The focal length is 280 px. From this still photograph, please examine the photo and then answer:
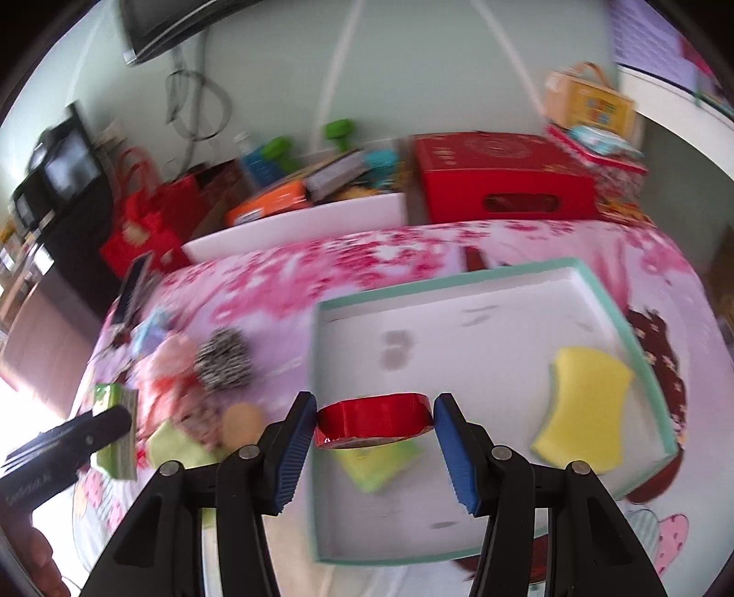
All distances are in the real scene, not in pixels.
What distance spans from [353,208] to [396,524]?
38.8 centimetres

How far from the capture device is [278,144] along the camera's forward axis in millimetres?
512

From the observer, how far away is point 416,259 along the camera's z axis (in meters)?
0.332

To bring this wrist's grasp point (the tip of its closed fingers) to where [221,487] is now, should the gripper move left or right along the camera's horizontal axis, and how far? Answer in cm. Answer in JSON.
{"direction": "left", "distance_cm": 4.1}

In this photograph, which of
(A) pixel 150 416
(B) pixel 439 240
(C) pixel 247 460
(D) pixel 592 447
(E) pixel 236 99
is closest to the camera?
(C) pixel 247 460

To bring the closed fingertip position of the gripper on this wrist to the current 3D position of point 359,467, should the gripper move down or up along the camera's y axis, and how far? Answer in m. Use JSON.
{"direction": "down", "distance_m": 0.064}

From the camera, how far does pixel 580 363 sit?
0.181 meters

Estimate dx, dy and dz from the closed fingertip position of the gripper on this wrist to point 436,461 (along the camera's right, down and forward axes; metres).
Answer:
(0.048, 0.068, 0.065)

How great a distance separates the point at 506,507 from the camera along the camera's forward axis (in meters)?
0.053

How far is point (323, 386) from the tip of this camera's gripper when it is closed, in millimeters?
128

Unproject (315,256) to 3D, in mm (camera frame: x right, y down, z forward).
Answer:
(-78, -93, 378)

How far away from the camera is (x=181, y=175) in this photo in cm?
60.0

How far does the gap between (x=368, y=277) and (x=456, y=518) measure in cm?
26.6

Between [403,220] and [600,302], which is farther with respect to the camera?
[403,220]

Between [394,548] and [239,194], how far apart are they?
763 millimetres

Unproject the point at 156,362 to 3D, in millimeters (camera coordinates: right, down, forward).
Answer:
(-231, 41, 236)

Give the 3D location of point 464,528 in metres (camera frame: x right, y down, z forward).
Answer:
(0.067, 0.148, 0.157)

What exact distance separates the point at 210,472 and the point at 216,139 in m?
0.789

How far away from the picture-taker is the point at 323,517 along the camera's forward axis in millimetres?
171

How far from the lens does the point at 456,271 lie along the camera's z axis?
30.9cm

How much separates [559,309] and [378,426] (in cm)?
24.6

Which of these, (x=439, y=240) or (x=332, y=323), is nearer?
(x=332, y=323)

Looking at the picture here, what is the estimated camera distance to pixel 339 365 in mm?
265

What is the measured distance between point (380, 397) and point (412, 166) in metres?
0.591

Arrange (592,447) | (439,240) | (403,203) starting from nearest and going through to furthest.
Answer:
(592,447) → (439,240) → (403,203)

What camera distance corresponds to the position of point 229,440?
0.717ft

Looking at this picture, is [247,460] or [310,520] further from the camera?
[310,520]
